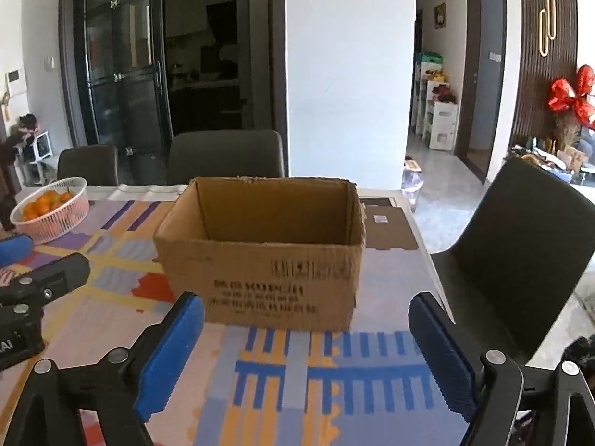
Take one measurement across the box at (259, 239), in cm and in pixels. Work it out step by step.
Real size ≈ 19.9 cm
Edge pixels: (255, 325), (262, 179)
Size in the image = sqrt((262 - 255)^2 + (325 - 179)^2) = 146 px
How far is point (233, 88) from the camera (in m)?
2.670
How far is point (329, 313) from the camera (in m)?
0.340
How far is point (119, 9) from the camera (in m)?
1.224
